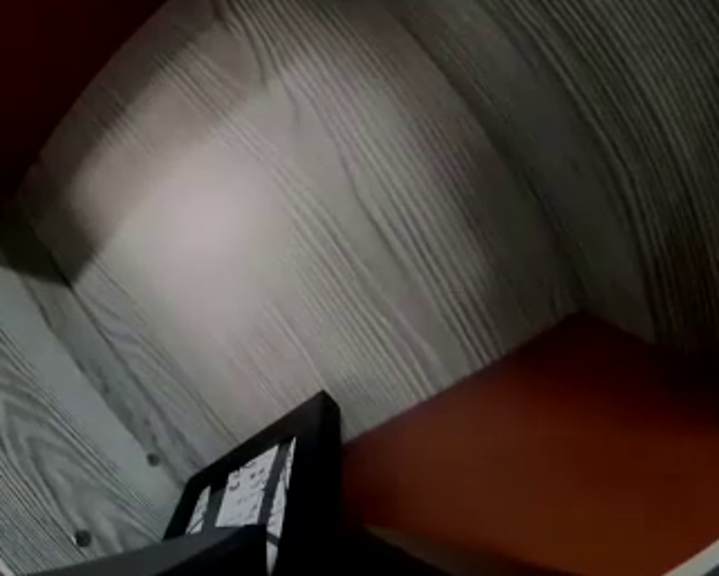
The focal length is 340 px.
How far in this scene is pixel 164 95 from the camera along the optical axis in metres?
0.150

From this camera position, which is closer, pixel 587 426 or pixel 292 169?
pixel 587 426

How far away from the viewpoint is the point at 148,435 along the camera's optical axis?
6.45 inches

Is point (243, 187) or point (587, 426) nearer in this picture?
point (587, 426)

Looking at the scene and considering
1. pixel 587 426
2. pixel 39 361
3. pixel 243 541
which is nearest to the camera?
pixel 243 541

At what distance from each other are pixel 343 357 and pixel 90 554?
0.509ft

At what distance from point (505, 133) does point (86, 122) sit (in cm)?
21.3

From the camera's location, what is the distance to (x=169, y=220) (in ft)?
0.524

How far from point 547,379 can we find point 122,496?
8.36 inches

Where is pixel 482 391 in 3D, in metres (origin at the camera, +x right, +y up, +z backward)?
(0.060, -0.047, -0.156)

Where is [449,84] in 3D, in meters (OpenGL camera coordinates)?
(0.042, 0.092, -0.148)

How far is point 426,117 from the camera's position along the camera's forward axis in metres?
0.151

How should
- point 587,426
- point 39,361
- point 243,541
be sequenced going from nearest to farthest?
point 243,541 → point 587,426 → point 39,361

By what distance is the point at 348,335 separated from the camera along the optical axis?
167mm

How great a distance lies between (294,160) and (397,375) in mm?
116

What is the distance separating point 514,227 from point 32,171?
10.80 inches

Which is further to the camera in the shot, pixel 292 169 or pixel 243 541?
pixel 292 169

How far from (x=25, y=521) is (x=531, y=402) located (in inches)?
8.57

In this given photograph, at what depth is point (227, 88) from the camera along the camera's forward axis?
0.150 meters

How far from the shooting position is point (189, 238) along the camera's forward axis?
161mm

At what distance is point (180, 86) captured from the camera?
0.149m

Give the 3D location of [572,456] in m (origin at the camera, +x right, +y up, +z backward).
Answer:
(0.072, -0.051, -0.097)

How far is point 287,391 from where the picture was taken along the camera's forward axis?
172mm
